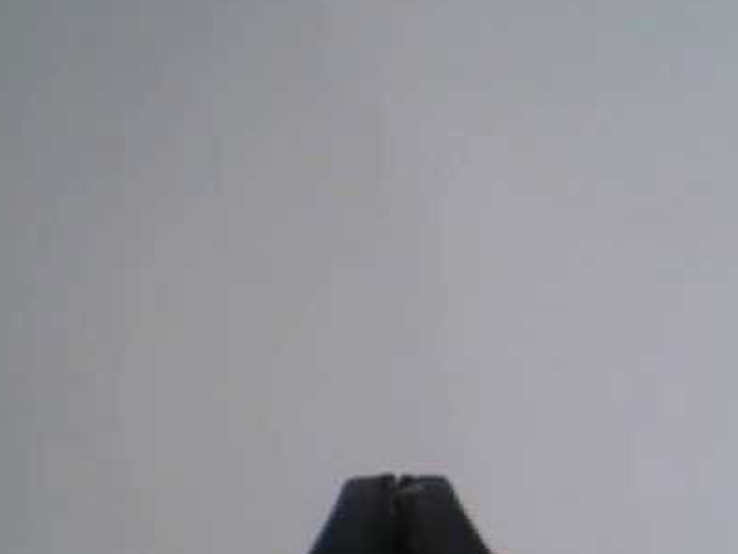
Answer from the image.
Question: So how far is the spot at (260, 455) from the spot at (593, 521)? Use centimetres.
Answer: 27 cm

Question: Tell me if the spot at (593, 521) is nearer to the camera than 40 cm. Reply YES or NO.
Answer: NO

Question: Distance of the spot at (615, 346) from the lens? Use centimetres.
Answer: 70 cm

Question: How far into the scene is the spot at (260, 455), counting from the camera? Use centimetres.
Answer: 69 cm

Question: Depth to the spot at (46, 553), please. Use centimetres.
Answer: 67 cm

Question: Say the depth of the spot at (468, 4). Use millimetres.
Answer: 629 mm

